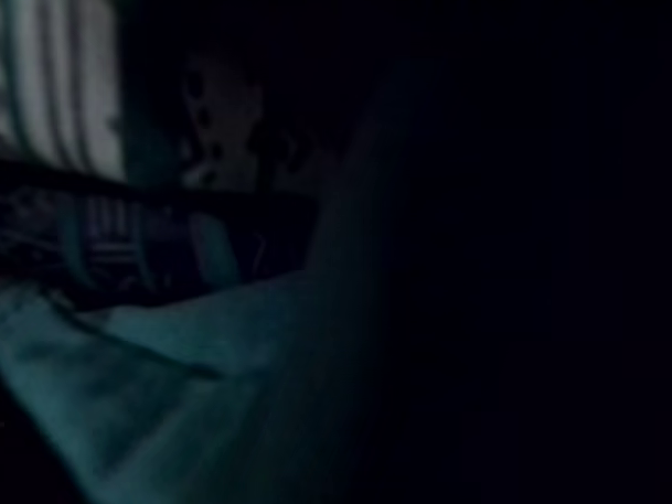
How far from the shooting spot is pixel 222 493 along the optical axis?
50mm

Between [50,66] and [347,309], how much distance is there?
0.057 metres

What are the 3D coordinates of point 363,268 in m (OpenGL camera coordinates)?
(0.004, -0.003, -0.052)

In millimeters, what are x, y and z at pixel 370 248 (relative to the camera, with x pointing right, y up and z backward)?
(5, 0, -52)

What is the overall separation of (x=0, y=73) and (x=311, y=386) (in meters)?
0.066

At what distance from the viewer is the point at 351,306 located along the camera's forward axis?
51 mm

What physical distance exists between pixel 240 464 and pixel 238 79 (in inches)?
2.37

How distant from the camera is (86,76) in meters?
0.052

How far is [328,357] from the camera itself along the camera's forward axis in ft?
0.162

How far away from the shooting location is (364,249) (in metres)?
0.052

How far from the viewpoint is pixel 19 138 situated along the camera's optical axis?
0.057m

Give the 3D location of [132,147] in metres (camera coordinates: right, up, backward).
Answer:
(-0.033, 0.017, -0.057)

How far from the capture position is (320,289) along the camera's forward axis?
51 mm

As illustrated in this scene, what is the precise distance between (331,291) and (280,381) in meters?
0.016

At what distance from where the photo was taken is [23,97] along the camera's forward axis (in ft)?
0.175

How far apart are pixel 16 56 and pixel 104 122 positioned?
1.4cm

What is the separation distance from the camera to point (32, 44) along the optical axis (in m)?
0.050
